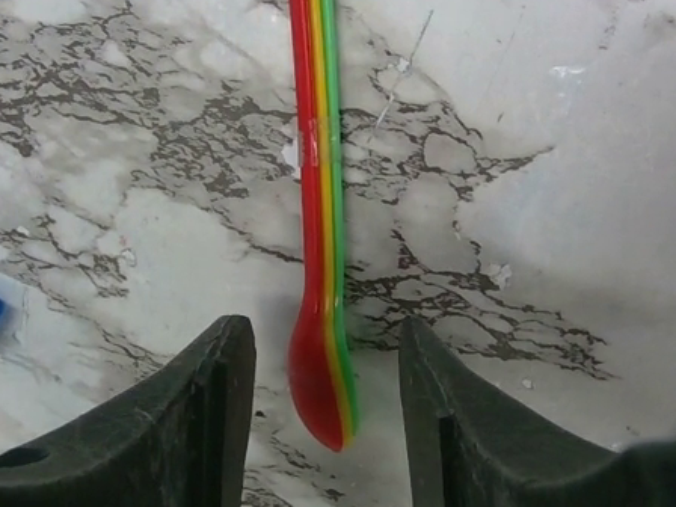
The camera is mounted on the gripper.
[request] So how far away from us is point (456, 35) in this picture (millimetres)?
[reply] The z-distance from the camera to point (456, 35) is 143 mm.
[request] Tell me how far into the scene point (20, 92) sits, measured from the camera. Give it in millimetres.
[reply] Point (20, 92) appears at a camera distance of 159 mm.
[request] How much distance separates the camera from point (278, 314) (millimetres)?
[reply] Seen from the camera, point (278, 314) lies at a depth of 166 mm.
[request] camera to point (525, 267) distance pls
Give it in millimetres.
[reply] Point (525, 267) sits 154 mm from the camera.
